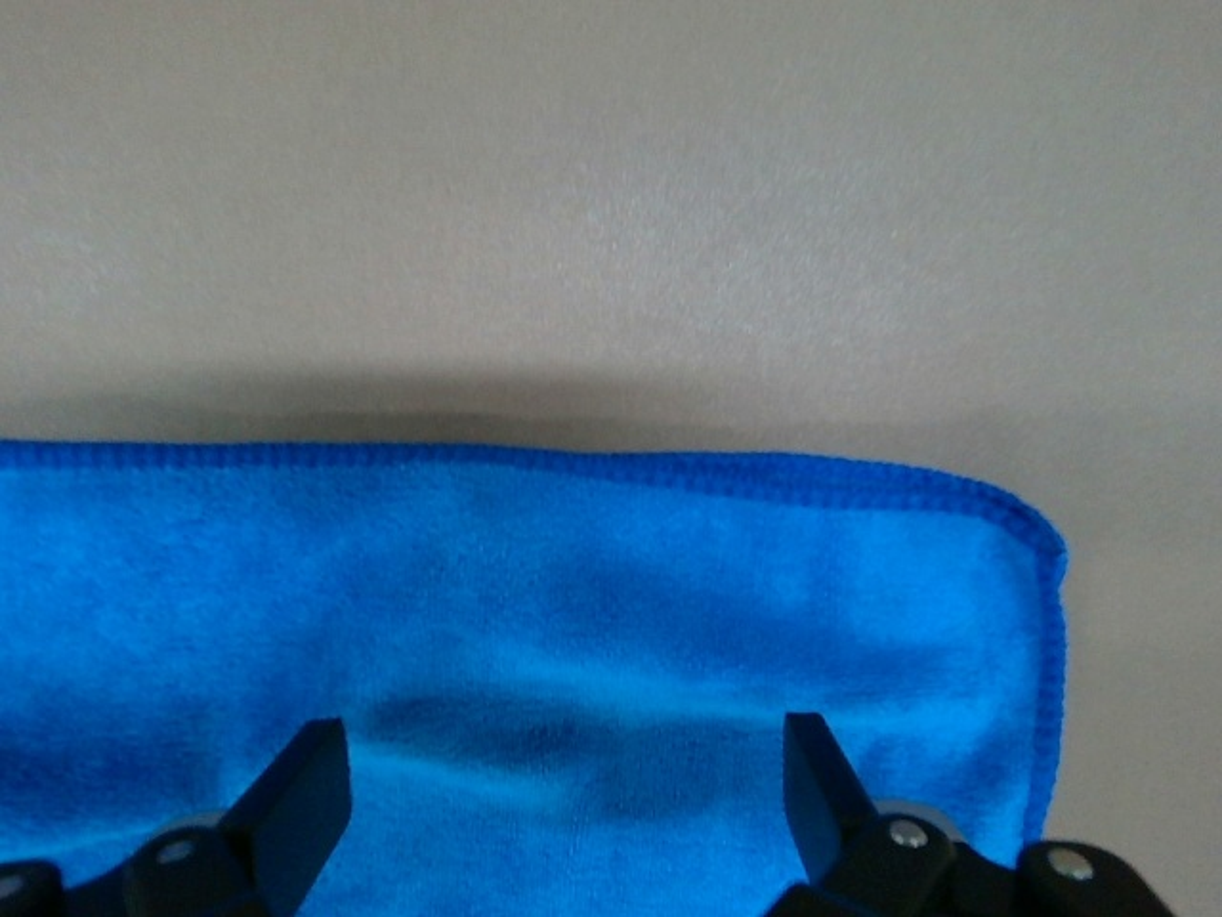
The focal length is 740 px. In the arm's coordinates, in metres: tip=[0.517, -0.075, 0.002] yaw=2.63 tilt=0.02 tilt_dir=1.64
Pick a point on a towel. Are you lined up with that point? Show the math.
Towel: pixel (573, 595)
Where the gripper would land: (567, 730)
Offset right in the picture ~ 0.002 m
Offset up in the picture ~ 0.032 m
Picture right, in the arm's axes = (cos(yaw), sin(yaw)) = (cos(2.63), sin(2.63)) = (-0.872, 0.490)
Picture up, in the arm's axes = (-sin(yaw), cos(yaw)) = (-0.490, -0.872)
Move = offset right * picture right + offset up * picture up = 0.002 * (-0.872, 0.490) + 0.032 * (-0.490, -0.872) = (-0.017, -0.027) m
Target = tip + move = (0.517, -0.075) + (-0.017, -0.027) = (0.500, -0.102) m
Distance to move = sqrt((-0.017)**2 + (-0.027)**2) = 0.032 m
Lined up (within 0.02 m)? 0.032 >= 0.02, so no
